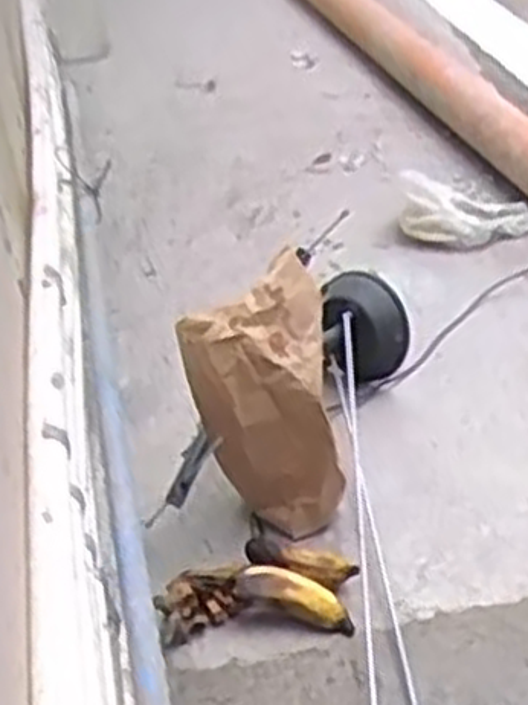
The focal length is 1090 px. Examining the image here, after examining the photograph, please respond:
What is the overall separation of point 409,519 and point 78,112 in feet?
3.547

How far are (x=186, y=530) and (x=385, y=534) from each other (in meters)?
0.183

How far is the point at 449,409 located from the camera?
1.156 metres

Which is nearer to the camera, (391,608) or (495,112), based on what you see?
(391,608)

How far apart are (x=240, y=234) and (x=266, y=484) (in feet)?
2.152

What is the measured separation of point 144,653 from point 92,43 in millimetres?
1562

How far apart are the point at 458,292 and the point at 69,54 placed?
36.55 inches

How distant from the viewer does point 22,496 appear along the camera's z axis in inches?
23.78

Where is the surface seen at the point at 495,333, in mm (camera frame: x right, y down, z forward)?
(269, -22, 1271)

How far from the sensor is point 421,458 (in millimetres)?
1080

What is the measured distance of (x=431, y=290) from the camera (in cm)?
139.5

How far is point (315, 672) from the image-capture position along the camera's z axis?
0.848 m

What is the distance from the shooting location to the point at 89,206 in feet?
4.148

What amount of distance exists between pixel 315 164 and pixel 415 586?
93.5 centimetres

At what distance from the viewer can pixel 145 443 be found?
1.153m

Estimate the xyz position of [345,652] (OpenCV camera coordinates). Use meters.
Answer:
(0.066, 0.241, 0.858)

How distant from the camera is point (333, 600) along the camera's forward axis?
0.876 meters

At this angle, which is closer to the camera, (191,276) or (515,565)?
(515,565)

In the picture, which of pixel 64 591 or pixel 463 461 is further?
pixel 463 461

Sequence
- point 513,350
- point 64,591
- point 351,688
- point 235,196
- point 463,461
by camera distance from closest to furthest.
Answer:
point 64,591
point 351,688
point 463,461
point 513,350
point 235,196

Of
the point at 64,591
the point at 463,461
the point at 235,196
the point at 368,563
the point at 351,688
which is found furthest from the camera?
the point at 235,196

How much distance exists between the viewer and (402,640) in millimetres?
861

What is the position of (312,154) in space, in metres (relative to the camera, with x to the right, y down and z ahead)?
(0.077, -0.304, 1.762)
